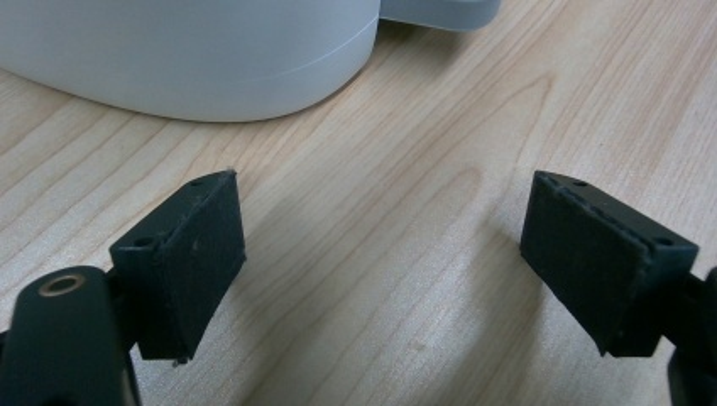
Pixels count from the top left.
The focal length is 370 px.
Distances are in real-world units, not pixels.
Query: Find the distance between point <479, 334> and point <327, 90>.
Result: About 8.4 centimetres, straight-line.
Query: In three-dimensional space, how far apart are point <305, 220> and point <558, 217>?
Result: That's roughly 6.5 centimetres.
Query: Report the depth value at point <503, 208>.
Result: It's roughly 10.9 centimetres from the lens.
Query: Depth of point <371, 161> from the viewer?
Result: 11.5 centimetres from the camera.
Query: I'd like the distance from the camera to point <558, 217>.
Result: 7.9 centimetres.
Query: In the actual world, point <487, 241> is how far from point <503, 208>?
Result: It comes to 1.2 centimetres.
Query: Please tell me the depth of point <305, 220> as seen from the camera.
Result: It's about 10.7 centimetres away.
